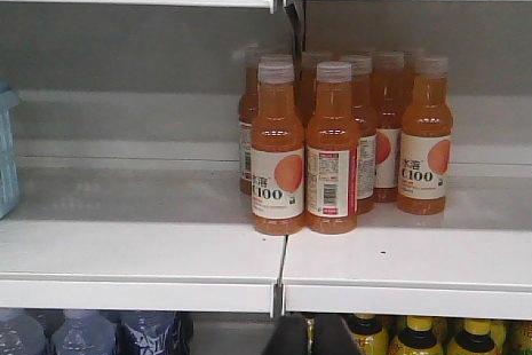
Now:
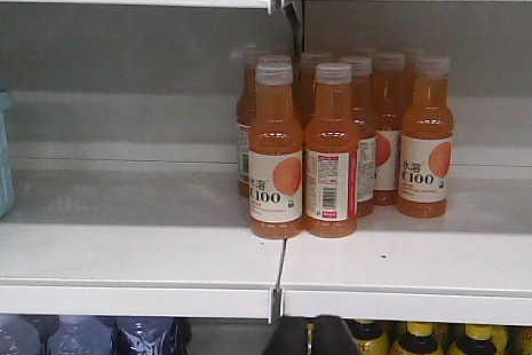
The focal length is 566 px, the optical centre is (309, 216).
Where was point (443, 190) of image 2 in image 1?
[442, 187]
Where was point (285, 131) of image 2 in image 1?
[286, 128]
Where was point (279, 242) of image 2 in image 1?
[281, 238]
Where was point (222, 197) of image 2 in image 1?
[224, 194]
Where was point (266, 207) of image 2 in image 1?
[267, 204]
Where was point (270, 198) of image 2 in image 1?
[272, 195]
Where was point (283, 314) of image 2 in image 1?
[284, 309]
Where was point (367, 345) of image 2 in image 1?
[367, 340]
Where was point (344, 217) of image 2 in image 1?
[345, 213]
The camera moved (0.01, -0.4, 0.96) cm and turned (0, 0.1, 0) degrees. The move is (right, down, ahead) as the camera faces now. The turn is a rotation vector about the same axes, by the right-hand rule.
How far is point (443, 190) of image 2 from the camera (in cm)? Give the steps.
Same point in image 1: (442, 187)
Lens distortion: small
With the camera's turn undone = (442, 187) rotated by (0, -0.1, 0) degrees = (441, 187)
Shift in y = 187 - 190 = -3 px, too small to triangulate
Depth by eye ≈ 72.1 cm
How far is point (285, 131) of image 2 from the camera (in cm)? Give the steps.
Same point in image 1: (286, 128)
Lens distortion: small
With the camera's turn undone = (286, 128) rotated by (0, -0.1, 0) degrees = (285, 128)
Shift in y = 128 - 131 = -3 px, too small to triangulate
Depth by eye ≈ 62.2 cm
